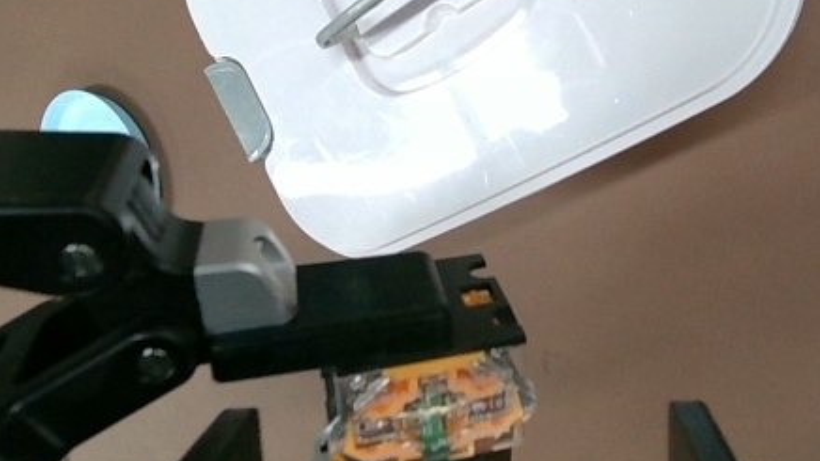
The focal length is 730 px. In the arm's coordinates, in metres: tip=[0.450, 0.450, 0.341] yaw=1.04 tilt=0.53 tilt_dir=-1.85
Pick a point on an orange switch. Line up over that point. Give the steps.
Orange switch: at (431, 411)
Where the gripper would land: (465, 420)
Gap right in the image ~ -0.003 m
Gap up in the image ~ 0.007 m
Image right, in the arm's axes = (cos(yaw), sin(yaw)) = (cos(1.04), sin(1.04)) = (0.506, 0.862)
Image up, in the arm's axes = (-sin(yaw), cos(yaw)) = (-0.862, 0.506)
Move = gap right * image right + gap up * image up = -0.003 * (0.506, 0.862) + 0.007 * (-0.862, 0.506) = (-0.008, 0.001) m
Target = tip + move = (0.450, 0.450) + (-0.008, 0.001) = (0.442, 0.451) m
Distance to move = sqrt((-0.008)**2 + 0.001**2) = 0.008 m
Lined up before the move (within 0.02 m)? 0.008 < 0.02, so yes
